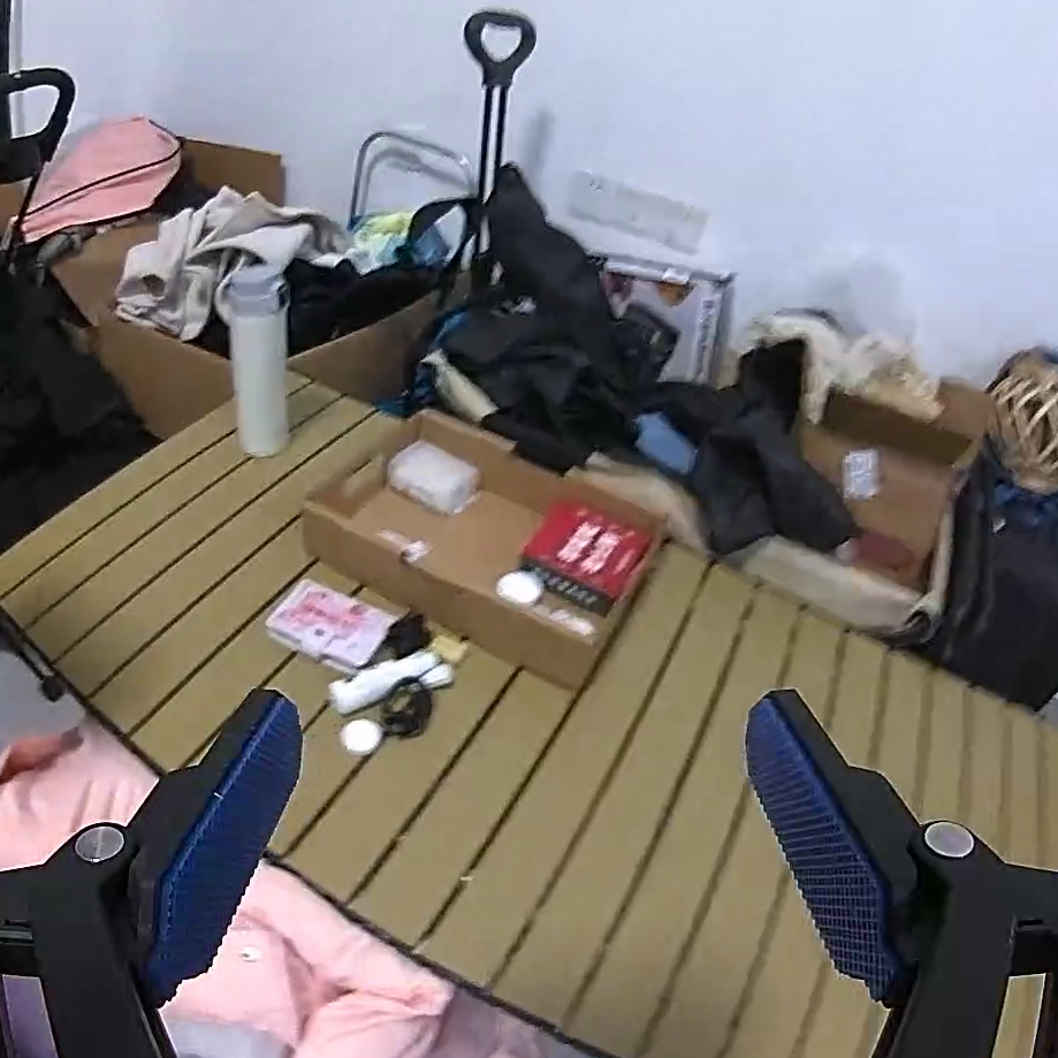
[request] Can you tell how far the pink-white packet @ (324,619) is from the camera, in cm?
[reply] The pink-white packet @ (324,619) sits about 61.9 centimeters away.
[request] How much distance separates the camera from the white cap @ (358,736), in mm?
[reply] I'd say 542 millimeters.
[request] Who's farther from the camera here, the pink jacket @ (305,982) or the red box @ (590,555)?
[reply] The red box is further away.
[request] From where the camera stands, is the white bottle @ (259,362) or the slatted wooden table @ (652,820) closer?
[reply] The slatted wooden table sits closer.
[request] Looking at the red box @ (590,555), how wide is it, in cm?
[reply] 11.2 centimeters
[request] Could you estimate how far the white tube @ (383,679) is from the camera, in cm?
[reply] Looks like 56.9 centimeters.
